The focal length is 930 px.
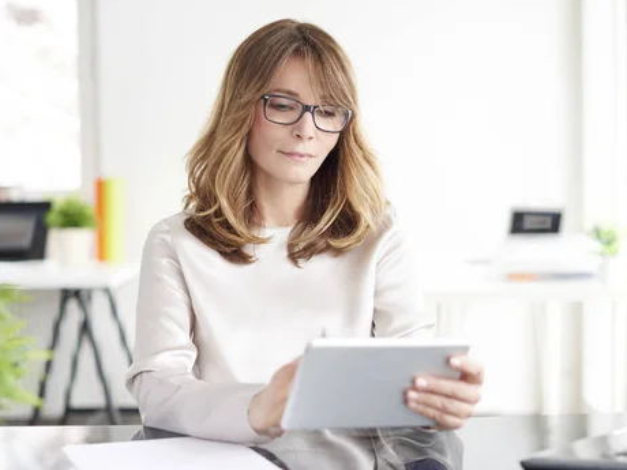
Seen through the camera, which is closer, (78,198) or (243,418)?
(243,418)

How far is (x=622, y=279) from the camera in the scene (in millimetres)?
3191

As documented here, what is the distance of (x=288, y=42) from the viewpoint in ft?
5.21

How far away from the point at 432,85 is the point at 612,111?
0.76 metres

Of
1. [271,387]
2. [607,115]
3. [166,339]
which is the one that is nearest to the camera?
[271,387]

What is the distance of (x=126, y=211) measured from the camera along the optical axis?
13.4ft

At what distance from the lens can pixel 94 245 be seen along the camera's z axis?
13.3 feet

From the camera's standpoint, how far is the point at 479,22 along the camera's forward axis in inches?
156

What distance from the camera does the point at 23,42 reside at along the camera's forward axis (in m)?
4.25

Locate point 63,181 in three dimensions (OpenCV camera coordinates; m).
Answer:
(-1.14, -0.24, 4.26)

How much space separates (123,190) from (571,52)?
2003 millimetres

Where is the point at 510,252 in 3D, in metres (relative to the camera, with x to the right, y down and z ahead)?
(0.69, 0.06, 3.27)

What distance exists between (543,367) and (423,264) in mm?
640

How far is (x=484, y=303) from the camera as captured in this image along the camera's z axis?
406 cm

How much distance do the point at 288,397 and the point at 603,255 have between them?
2.33 meters

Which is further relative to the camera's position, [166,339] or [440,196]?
[440,196]

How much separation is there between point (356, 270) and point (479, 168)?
8.03 feet

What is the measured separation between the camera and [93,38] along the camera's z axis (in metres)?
4.18

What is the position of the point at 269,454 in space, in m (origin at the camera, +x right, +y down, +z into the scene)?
(-0.05, 0.26, 1.10)

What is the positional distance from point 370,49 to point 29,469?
3.19 meters

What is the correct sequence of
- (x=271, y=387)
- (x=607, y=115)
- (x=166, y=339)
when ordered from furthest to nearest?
(x=607, y=115), (x=166, y=339), (x=271, y=387)

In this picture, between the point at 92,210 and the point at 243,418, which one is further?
the point at 92,210

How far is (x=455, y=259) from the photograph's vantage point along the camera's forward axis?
397cm
